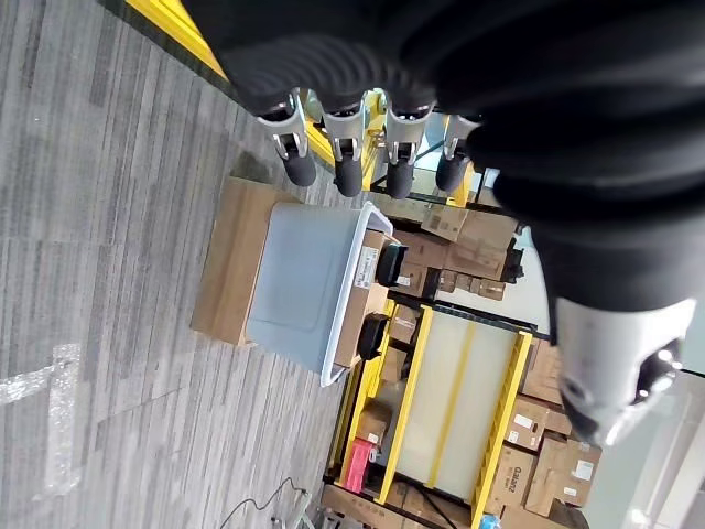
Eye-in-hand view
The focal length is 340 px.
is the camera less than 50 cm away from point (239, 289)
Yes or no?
no
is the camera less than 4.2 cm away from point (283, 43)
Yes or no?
no
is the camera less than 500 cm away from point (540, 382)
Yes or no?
yes
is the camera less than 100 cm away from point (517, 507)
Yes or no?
no
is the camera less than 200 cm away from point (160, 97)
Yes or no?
yes
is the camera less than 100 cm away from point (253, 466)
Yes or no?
no
